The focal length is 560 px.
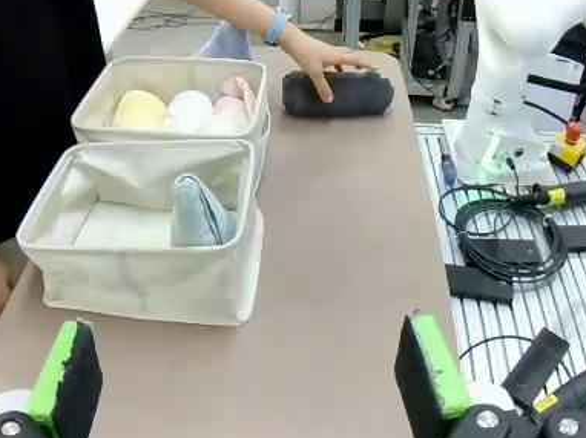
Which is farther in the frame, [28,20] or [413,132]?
[413,132]

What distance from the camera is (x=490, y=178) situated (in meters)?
1.135

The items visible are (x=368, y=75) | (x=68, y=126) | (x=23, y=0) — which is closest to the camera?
(x=23, y=0)

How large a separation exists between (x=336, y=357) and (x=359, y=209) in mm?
272

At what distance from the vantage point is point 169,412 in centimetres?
59.5

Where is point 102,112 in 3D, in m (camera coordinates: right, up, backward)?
(-0.324, 0.181, -0.894)

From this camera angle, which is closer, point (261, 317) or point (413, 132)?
point (261, 317)

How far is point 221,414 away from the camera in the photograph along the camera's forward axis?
0.597m

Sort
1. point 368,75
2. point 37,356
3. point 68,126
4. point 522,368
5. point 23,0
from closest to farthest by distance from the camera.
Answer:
1. point 37,356
2. point 23,0
3. point 522,368
4. point 68,126
5. point 368,75

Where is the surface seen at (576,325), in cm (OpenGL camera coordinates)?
(49.3, -18.8, -87.0)

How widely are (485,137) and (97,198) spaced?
0.787 metres

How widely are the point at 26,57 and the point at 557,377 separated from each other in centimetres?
94.8

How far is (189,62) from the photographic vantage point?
918 millimetres

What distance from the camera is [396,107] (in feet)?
3.525

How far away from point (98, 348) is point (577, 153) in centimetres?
107.0

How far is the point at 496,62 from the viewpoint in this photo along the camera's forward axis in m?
1.028

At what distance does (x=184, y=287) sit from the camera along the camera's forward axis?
64.5 cm

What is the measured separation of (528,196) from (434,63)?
2004mm

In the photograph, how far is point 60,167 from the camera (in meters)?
0.736

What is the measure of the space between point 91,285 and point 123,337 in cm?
7.7

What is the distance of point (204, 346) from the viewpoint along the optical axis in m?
0.663

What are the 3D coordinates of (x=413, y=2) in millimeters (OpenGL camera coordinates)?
(605, 1041, -2522)

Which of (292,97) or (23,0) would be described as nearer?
(23,0)
